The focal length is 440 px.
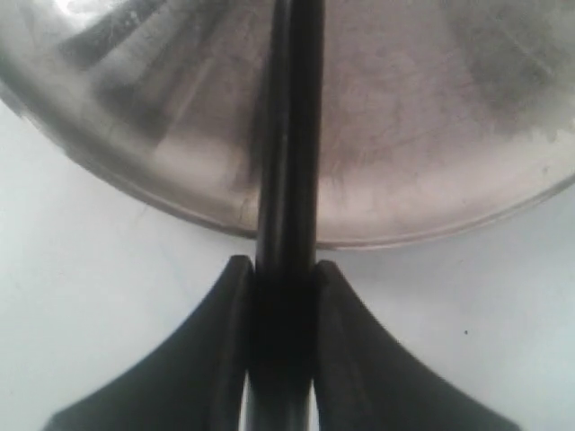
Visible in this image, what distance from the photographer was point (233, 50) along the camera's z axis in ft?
0.441

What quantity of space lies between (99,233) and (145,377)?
0.273ft

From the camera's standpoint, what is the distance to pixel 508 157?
143 millimetres

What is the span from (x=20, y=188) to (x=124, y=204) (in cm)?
3.1

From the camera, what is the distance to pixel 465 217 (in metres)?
0.142

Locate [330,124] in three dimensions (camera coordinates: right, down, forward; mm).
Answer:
(14, -23, 141)

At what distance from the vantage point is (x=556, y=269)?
15.4 centimetres

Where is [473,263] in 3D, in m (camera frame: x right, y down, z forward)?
(0.063, 0.022, 0.151)

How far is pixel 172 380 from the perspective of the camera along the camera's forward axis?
0.067 metres

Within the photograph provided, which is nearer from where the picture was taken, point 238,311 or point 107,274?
point 238,311

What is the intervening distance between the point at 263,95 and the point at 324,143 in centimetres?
2.4

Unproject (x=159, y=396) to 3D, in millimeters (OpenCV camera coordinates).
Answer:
(-18, 28, 63)

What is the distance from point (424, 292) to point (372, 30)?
0.087 metres

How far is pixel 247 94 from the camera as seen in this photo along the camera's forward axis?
13.6 cm

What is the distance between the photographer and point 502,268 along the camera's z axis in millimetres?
152

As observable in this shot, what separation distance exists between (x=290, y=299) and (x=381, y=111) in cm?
6.8

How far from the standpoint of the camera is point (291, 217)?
0.110 metres

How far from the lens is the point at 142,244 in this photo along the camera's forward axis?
0.464 ft

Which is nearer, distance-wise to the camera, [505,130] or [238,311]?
[238,311]

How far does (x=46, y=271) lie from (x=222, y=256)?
2.15 inches
